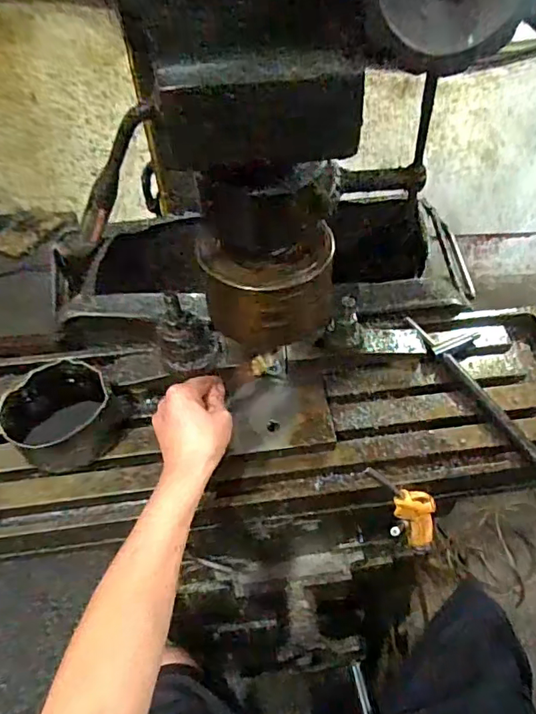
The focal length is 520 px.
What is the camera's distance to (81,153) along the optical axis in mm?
1670

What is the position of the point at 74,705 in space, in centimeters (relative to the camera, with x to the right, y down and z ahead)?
(-12.0, 21.7, 30.7)

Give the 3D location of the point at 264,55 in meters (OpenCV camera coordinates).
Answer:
(0.000, -0.165, 0.324)

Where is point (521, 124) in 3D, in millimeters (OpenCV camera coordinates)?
(784, -697, 1672)

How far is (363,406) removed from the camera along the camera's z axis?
0.60 metres

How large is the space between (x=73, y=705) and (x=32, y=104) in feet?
5.53

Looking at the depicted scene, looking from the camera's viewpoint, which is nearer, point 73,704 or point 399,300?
point 73,704

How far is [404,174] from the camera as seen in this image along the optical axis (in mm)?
449

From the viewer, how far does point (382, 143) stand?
1.67m

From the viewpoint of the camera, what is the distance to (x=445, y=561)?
4.257 feet

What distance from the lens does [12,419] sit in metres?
0.59

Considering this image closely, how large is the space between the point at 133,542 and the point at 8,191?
1651mm

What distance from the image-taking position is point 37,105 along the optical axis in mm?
1636

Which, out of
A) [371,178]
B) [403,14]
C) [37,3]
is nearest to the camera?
[403,14]

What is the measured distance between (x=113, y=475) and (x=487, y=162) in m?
1.65

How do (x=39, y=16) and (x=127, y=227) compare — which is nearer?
(x=127, y=227)

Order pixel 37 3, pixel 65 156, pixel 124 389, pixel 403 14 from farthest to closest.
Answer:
pixel 65 156
pixel 37 3
pixel 124 389
pixel 403 14

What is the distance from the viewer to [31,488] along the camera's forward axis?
560mm

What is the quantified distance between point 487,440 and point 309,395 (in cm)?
20.7

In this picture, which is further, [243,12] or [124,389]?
[124,389]

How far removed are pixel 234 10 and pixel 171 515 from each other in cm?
33.0

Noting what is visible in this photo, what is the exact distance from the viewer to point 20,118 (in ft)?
5.45

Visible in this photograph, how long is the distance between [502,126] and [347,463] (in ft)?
4.96
